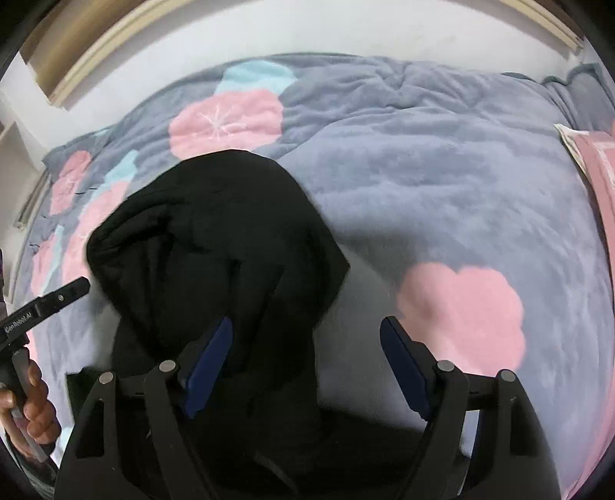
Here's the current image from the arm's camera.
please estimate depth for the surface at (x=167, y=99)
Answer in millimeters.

It's roughly 355 mm from the lens.

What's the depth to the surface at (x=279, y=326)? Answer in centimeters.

I'd say 17.8 cm.

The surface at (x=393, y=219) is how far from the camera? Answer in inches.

About 7.9 in.

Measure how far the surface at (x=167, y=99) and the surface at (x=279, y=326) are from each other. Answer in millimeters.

It comes to 507 mm.

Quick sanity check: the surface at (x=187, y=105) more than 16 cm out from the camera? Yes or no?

Yes

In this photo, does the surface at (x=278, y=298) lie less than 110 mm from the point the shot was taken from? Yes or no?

No

